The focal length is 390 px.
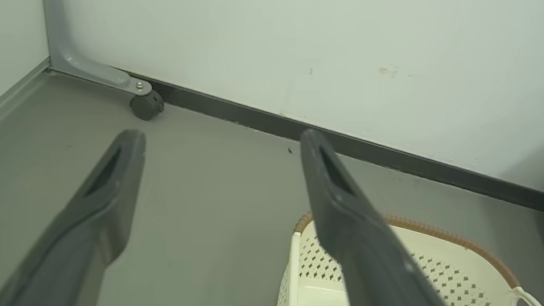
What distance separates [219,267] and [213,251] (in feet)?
0.087

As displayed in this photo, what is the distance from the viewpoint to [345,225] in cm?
9.7

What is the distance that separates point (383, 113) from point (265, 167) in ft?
0.807

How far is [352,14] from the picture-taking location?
65.1 centimetres

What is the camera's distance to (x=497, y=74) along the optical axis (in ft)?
2.263

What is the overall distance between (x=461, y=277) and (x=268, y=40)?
1.541ft

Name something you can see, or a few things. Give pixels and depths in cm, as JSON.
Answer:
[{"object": "basket", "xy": [451, 284], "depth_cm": 58.9}]

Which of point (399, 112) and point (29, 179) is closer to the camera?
point (29, 179)

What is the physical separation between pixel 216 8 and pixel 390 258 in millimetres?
656

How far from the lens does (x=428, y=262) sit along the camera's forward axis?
57.9 centimetres

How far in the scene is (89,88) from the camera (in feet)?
2.561

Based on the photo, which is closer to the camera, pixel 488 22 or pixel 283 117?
pixel 488 22

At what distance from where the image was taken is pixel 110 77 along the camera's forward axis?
2.388ft

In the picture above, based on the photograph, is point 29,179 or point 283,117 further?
point 283,117

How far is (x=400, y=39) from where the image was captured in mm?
670

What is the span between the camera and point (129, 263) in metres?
0.555

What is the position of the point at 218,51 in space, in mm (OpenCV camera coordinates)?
(-100, -192, 726)

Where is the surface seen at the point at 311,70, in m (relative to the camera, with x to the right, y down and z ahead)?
(0.072, -0.152, 0.730)
